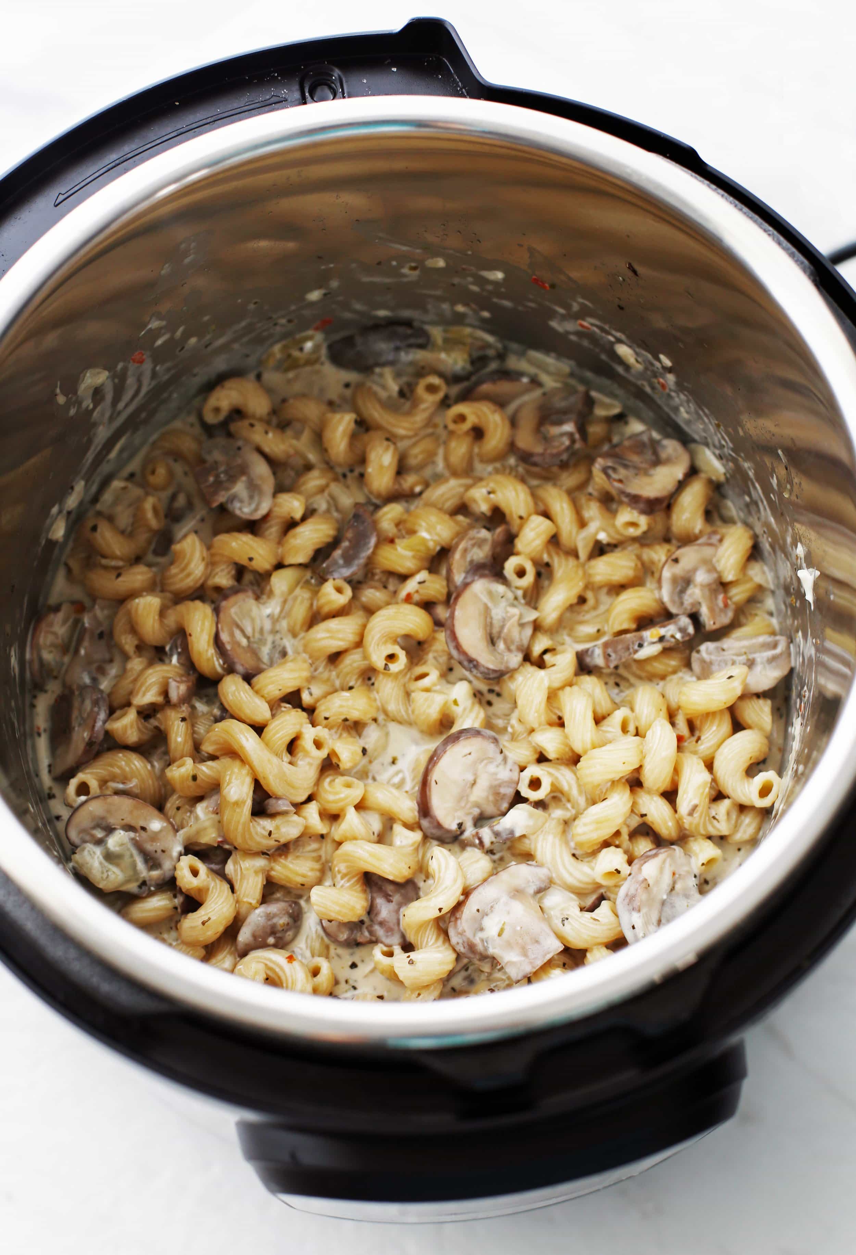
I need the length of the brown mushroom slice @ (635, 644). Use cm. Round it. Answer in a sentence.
The estimated length of the brown mushroom slice @ (635, 644) is 3 cm.

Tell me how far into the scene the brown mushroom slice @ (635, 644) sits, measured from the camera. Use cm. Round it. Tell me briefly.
The depth at the brown mushroom slice @ (635, 644) is 46 cm.

